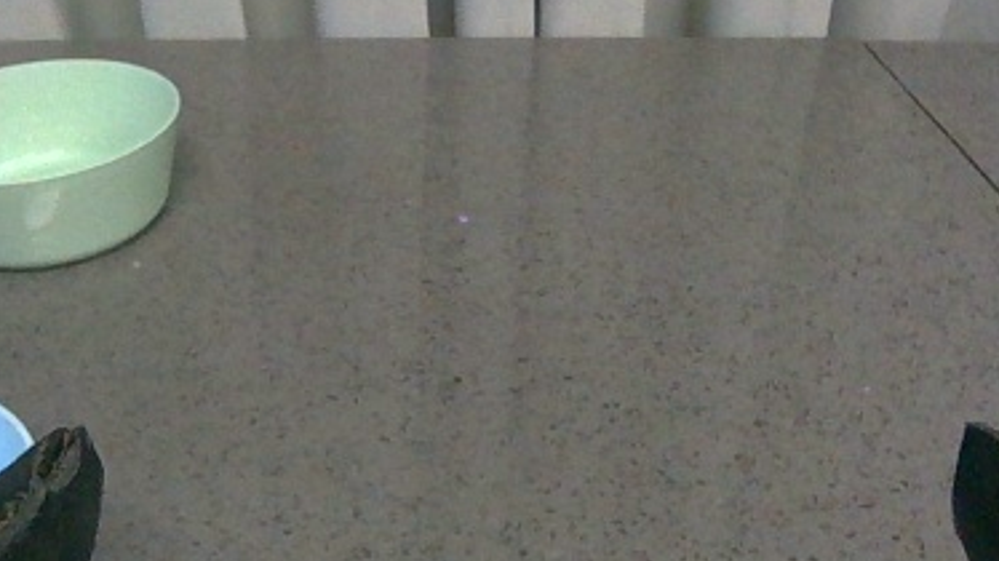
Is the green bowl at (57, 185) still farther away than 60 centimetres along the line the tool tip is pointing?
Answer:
no
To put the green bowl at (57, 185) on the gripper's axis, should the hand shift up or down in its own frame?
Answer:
down
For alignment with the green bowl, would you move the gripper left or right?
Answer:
left
